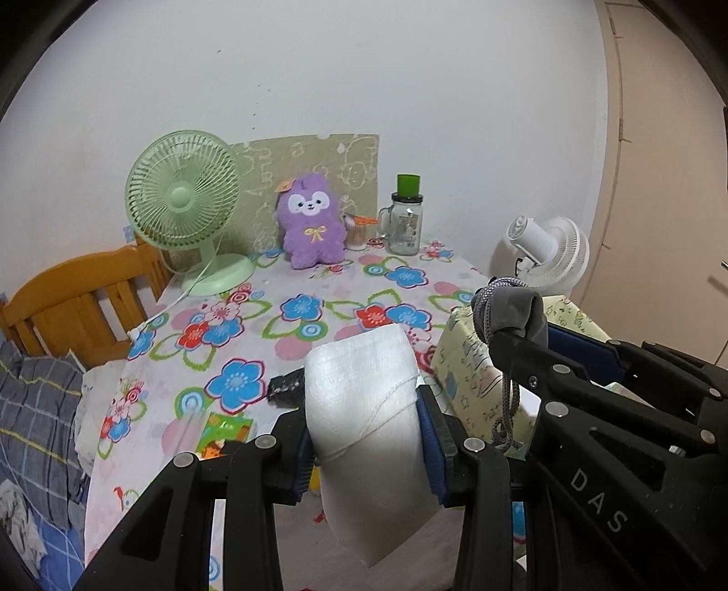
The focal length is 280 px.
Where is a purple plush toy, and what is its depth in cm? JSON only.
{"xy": [307, 212], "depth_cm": 55.7}
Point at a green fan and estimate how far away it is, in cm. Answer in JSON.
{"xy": [183, 187], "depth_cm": 33.8}
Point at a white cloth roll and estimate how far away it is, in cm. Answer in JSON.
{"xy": [377, 499], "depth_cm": 8.4}
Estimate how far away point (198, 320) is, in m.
0.432
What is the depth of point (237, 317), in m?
0.442
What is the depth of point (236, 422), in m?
0.252
